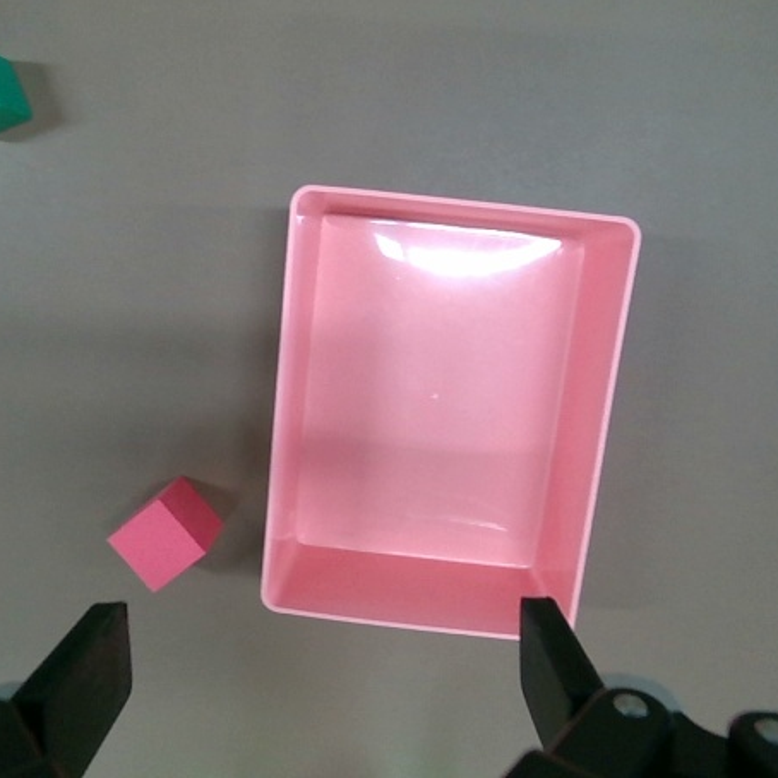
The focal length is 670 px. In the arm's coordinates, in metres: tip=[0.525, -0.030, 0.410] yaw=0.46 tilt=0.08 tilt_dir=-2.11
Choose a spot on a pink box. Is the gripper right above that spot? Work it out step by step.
Pink box: at (168, 537)
Where the gripper would land: (385, 361)
Offset right in the picture ≈ -0.178 m
Offset up in the picture ≈ -0.137 m
Picture right, in the arm's axes = (cos(yaw), sin(yaw)) = (cos(0.46), sin(0.46)) = (0.896, 0.444)
Picture up, in the arm's axes = (-sin(yaw), cos(yaw)) = (-0.444, 0.896)
Move = offset right · picture right + offset up · picture up = -0.178 · (0.896, 0.444) + (-0.137) · (-0.444, 0.896) = (-0.099, -0.202) m
New position = tip + move = (0.525, -0.030) + (-0.099, -0.202) = (0.426, -0.232) m
Distance to move = √((-0.099)² + (-0.202)²) = 0.225 m
Lined up (within 0.02 m)? 0.225 ≥ 0.02, so no
